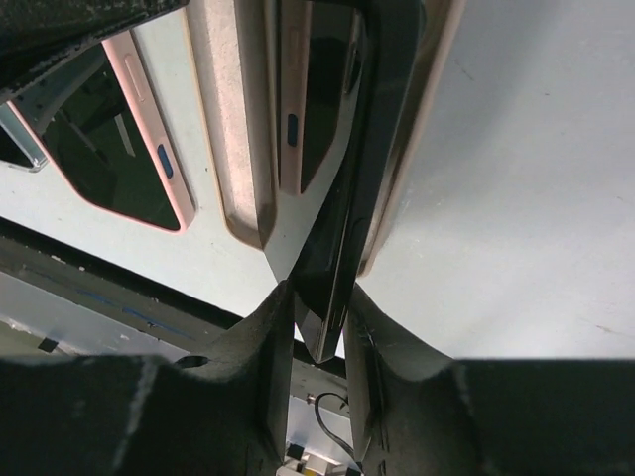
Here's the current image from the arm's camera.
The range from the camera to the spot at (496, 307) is 189 millimetres.
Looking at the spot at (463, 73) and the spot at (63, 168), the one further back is the spot at (63, 168).
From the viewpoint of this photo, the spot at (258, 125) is 141 millimetres away.
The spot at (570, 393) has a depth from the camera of 33 millimetres.
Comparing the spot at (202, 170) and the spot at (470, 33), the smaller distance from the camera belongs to the spot at (470, 33).
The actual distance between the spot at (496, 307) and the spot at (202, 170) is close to 156 millimetres.
